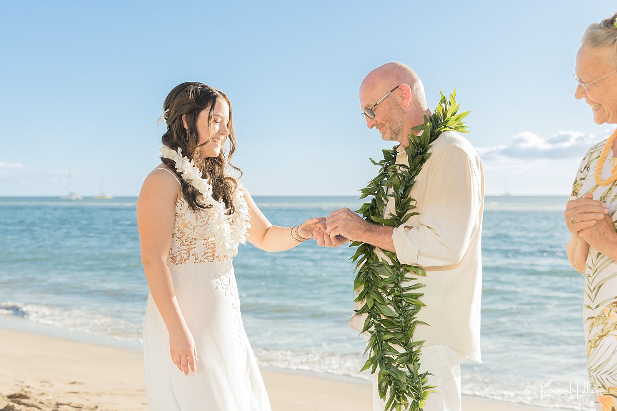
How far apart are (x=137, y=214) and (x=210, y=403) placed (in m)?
1.05

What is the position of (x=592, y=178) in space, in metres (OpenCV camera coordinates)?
(1.22, -0.12, 2.24)

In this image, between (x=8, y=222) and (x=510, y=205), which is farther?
(x=510, y=205)

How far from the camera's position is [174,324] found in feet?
8.66

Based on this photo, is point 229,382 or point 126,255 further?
point 126,255

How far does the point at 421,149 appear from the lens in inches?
104

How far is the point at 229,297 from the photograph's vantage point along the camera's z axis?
294 centimetres

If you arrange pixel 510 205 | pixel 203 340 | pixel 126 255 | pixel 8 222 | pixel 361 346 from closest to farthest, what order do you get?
pixel 203 340, pixel 361 346, pixel 126 255, pixel 8 222, pixel 510 205

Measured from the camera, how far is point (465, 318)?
2.54 metres

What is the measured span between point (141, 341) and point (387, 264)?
6.35 m

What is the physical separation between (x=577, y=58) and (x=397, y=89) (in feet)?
2.82

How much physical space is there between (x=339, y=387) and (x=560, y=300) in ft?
26.4

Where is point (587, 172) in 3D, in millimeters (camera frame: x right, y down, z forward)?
(1227, -146, 2285)

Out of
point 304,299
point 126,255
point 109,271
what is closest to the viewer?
point 304,299

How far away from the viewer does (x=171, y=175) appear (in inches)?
112

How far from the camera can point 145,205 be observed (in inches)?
106

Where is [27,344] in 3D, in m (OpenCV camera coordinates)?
(-4.07, 2.01, 7.53)

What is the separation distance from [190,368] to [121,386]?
3705mm

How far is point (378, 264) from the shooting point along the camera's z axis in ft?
9.02

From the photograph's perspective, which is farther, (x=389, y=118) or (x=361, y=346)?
(x=361, y=346)

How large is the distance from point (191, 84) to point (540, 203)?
79785 millimetres

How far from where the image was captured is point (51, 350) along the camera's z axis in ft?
23.9

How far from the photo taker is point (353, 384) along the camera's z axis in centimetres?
618
